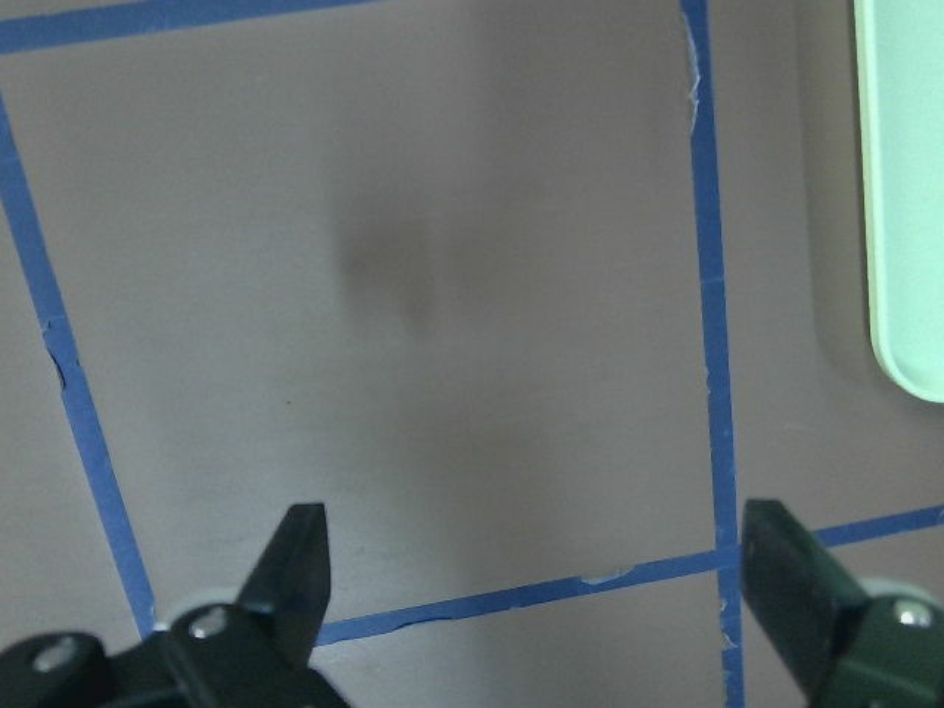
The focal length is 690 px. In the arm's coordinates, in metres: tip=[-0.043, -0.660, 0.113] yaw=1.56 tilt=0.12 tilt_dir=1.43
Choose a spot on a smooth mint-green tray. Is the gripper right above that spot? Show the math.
Smooth mint-green tray: pixel (900, 33)
Spot straight below the gripper: (485, 389)
Gap right in the image ≈ 0.153 m
Gap up in the image ≈ 0.129 m
Image right, in the arm's axes = (cos(yaw), sin(yaw)) = (cos(1.56), sin(1.56)) = (0.011, 1.000)
Image up, in the arm's axes = (-sin(yaw), cos(yaw)) = (-1.000, 0.011)
Move = gap right × image right + gap up × image up = 0.153 × (0.011, 1.000) + 0.129 × (-1.000, 0.011) = (-0.127, 0.154) m
Target = tip + move = (-0.043, -0.660) + (-0.127, 0.154) = (-0.170, -0.506) m
Length of the move = √((-0.127)² + 0.154²) = 0.200 m
Lined up (within 0.02 m)? 0.200 ≥ 0.02, so no
